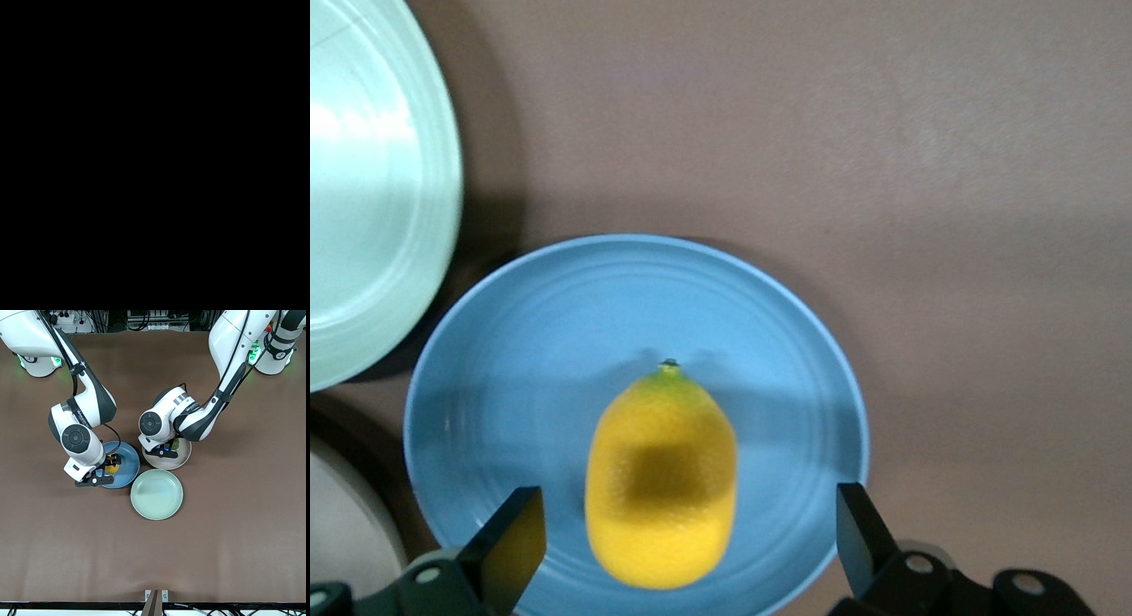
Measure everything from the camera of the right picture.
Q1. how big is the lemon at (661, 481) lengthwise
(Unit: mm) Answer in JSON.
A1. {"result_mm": 86}

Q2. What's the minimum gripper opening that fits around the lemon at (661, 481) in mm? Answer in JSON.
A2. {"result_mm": 56}

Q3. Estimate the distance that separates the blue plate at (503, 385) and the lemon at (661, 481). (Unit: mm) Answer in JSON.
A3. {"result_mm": 91}

